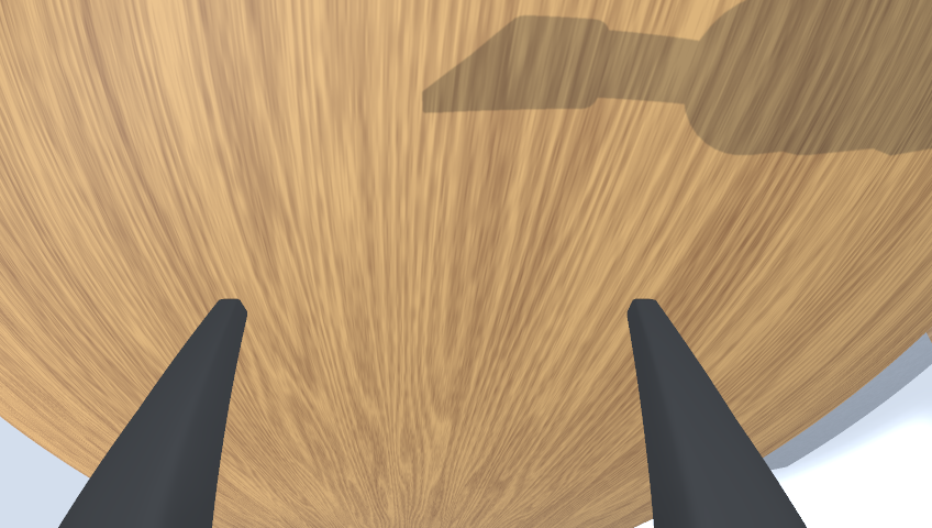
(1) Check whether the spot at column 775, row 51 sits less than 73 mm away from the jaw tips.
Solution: no
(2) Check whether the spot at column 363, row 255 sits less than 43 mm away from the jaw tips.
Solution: no
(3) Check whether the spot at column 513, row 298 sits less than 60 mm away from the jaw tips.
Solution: no
